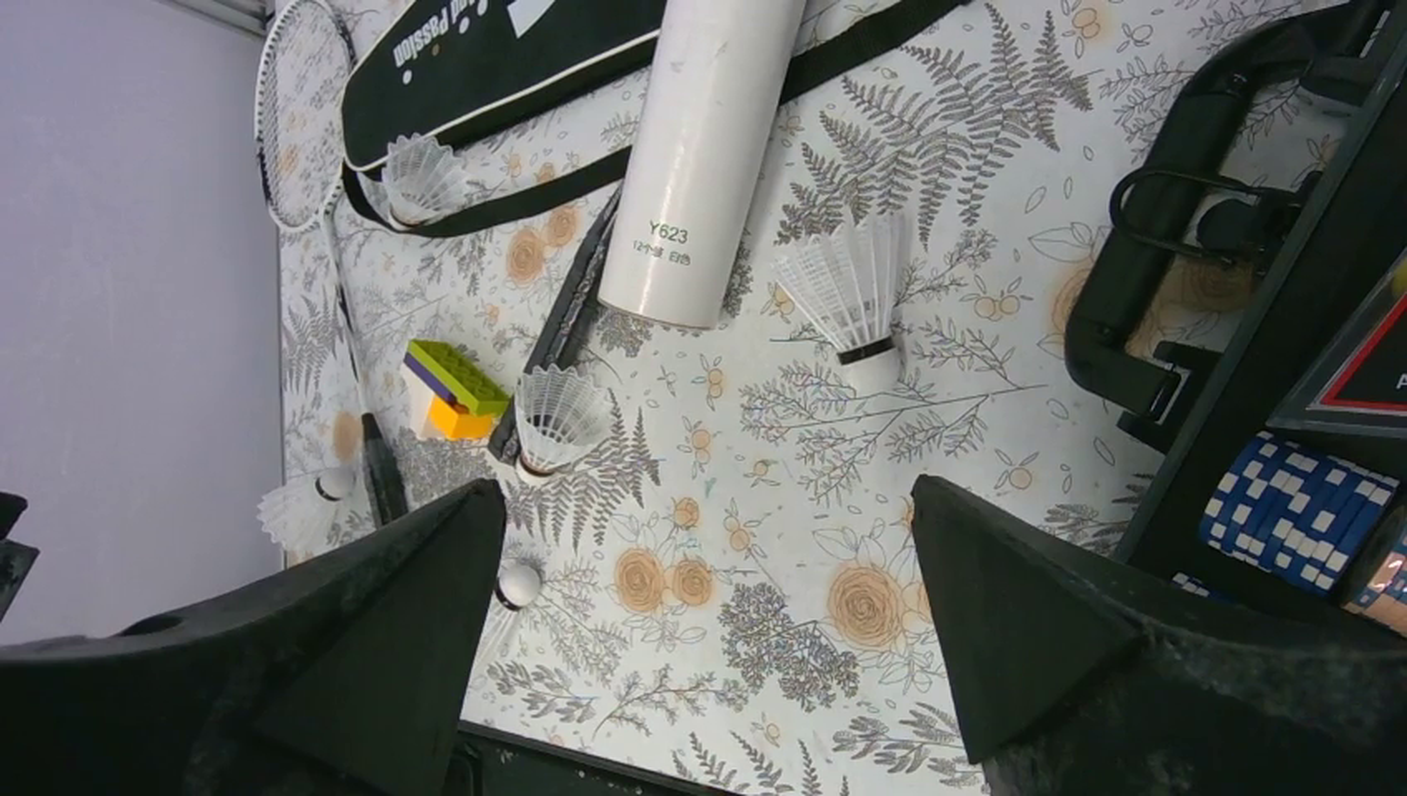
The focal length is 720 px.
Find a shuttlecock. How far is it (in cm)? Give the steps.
Position in the image: (559, 402)
Edges: (561, 370), (564, 468)
Span in the image = √((564 − 561)² + (468 − 370)²) = 98 px
Real span ≈ 6.0 cm
Distance = focal length × real span / span in the image = 720 × 6.0 / 98 = 44.1 cm
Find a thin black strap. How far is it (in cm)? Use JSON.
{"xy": [871, 42], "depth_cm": 35.0}
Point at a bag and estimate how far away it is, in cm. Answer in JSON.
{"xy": [452, 103], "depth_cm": 52.6}
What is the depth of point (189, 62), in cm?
76.3
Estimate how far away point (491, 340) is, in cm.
52.3
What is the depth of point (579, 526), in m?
0.466
